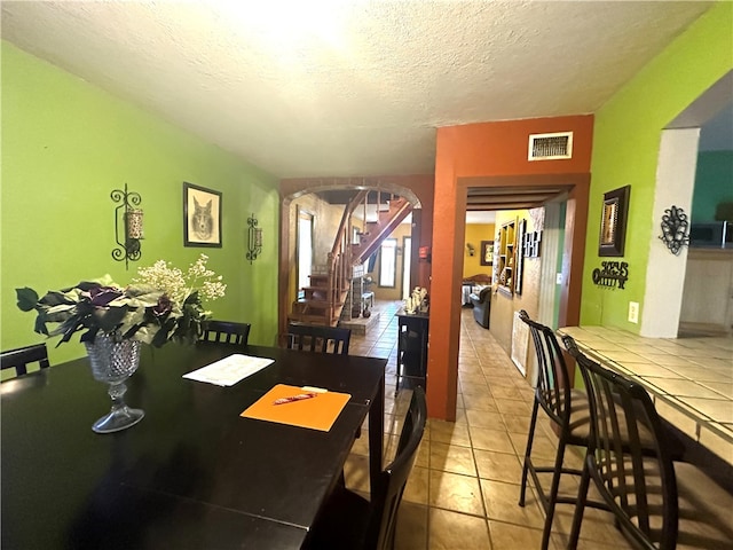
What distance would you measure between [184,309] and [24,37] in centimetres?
180

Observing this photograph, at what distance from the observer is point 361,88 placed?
1.89 metres

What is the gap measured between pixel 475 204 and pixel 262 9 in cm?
290

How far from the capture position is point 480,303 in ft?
20.0

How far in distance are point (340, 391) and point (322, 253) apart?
5.64m

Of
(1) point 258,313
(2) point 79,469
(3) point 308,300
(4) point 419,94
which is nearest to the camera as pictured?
(2) point 79,469

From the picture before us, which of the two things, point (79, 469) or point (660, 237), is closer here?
point (79, 469)

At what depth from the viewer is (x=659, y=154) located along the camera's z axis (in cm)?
152

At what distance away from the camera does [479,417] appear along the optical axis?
2535 millimetres

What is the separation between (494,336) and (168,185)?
5163 millimetres

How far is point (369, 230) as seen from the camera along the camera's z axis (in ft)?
19.5

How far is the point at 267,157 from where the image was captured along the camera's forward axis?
331 cm

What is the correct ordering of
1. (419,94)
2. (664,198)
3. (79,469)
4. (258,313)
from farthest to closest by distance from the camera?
1. (258,313)
2. (419,94)
3. (664,198)
4. (79,469)

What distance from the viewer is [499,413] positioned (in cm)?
262

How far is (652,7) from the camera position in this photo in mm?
1232

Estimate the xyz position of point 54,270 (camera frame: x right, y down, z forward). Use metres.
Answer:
(-1.90, -0.02, 1.75)

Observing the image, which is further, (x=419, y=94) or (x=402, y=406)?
(x=402, y=406)

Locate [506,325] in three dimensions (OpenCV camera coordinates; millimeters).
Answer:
(2158, 784, 4402)

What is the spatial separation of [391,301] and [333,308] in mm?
4913

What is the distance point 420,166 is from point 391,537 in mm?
3397

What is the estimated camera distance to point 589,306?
6.93ft

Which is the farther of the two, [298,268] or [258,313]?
[298,268]

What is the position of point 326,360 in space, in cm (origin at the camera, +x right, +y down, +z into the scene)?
(-22, 48, 162)
